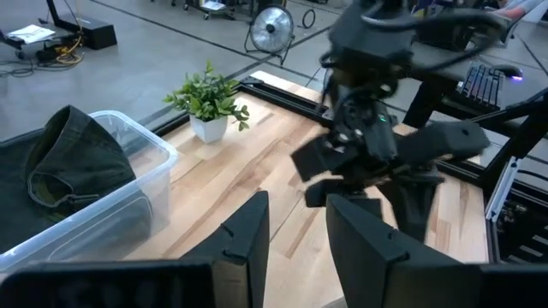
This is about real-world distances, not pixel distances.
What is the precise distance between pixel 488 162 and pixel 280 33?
2.970 meters

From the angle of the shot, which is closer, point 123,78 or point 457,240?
point 457,240

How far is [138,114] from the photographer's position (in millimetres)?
2218

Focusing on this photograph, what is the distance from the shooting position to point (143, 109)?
7.442 ft

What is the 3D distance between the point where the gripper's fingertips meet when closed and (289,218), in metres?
0.440

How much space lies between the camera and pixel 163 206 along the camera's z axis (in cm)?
44.5

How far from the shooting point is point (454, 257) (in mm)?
530

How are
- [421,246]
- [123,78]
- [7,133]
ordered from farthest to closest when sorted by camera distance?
[123,78], [7,133], [421,246]

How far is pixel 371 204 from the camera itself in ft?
0.980

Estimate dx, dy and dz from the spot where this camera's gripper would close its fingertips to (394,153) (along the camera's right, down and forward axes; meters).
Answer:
(0.097, -0.023, 0.142)

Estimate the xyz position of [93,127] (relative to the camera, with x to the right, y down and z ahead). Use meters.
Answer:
(-0.282, -0.047, 0.425)

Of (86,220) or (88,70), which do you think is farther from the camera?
(88,70)

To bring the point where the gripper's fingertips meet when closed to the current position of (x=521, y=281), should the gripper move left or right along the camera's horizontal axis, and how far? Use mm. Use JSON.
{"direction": "right", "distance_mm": 23}

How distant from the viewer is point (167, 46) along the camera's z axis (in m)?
3.302

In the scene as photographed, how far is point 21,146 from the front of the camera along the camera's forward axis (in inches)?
13.83

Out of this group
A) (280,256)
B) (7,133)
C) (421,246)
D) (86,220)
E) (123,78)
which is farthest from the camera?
(123,78)

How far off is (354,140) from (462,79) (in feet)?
2.901

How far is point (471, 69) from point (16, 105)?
2.891 metres

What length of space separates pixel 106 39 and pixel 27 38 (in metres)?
0.670

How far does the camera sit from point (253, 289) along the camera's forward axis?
0.072 m

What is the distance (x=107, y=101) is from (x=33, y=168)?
2.259 metres

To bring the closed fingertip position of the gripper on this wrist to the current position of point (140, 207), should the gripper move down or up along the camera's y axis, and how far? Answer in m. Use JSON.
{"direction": "down", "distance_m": 0.051}

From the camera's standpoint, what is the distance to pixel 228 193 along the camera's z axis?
0.561m

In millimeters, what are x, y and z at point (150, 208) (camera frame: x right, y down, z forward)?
(-188, 75, 412)

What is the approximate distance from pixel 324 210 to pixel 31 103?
2.568 meters

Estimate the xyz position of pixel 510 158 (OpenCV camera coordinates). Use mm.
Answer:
(527, 1, 616)

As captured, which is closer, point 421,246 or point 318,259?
point 421,246
